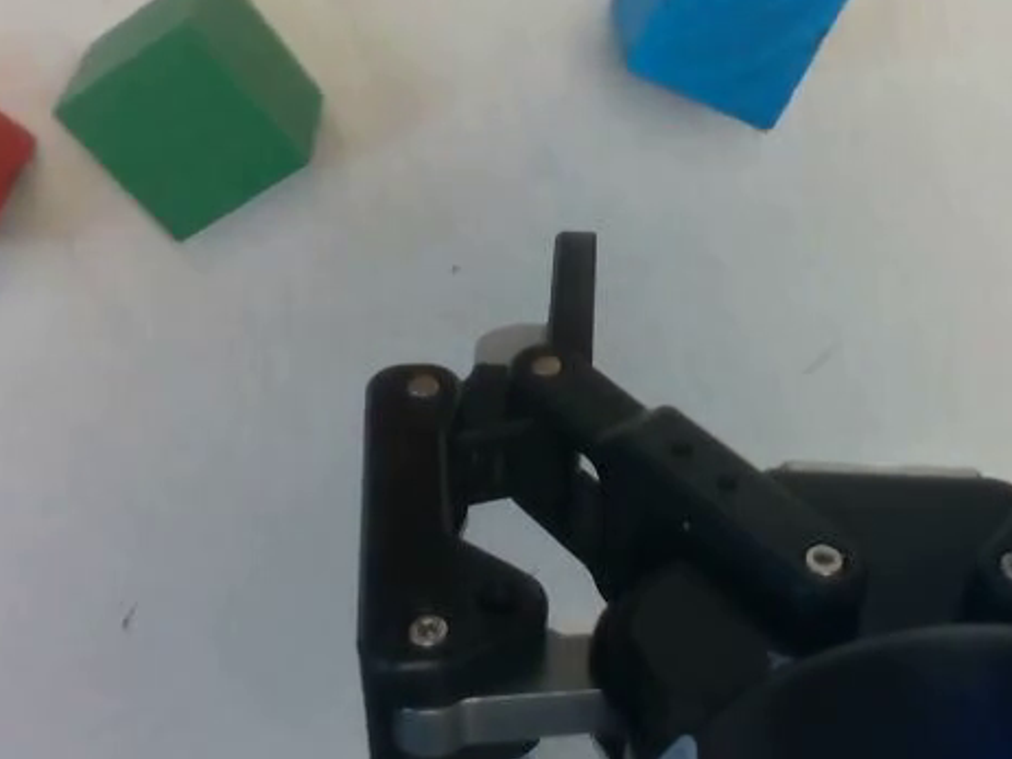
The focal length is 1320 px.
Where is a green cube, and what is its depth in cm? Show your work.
Pixel: (189, 99)
Endpoints: (112, 173), (281, 39)
Apparent span = sqrt((281 - 112)^2 + (173 - 39)^2) = 216 px
Actual span ≈ 6.6 cm
Depth = focal length * actual span / apparent span = 1320 * 6.6 / 216 = 40.3 cm
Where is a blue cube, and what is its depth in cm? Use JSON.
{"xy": [731, 7], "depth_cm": 36.6}
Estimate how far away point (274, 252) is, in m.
0.45
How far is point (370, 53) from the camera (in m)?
0.41
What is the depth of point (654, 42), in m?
0.37
